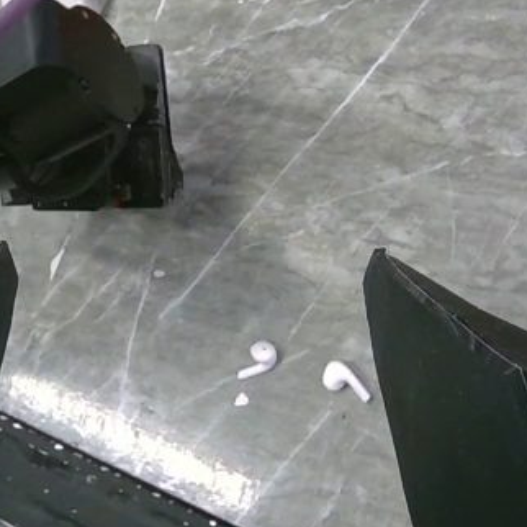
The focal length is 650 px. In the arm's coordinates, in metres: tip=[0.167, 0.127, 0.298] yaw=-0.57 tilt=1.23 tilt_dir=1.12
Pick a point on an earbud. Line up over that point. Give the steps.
Earbud: pixel (339, 377)
Where the gripper would land: (355, 362)
Offset right in the picture ≈ -0.008 m
Offset up in the picture ≈ -0.009 m
Picture right, in the arm's axes = (cos(yaw), sin(yaw)) = (cos(-0.57), sin(-0.57)) = (0.842, -0.540)
Picture up, in the arm's axes = (-sin(yaw), cos(yaw)) = (0.540, 0.842)
Move = offset right × picture right + offset up × picture up = -0.008 × (0.842, -0.540) + (-0.009) × (0.540, 0.842) = (-0.012, -0.003) m
New position = tip + move = (0.167, 0.127) + (-0.012, -0.003) = (0.155, 0.124) m
Length of the move = √((-0.012)² + (-0.003)²) = 0.012 m
Lined up already (within 0.02 m)? 0.012 < 0.02, so yes
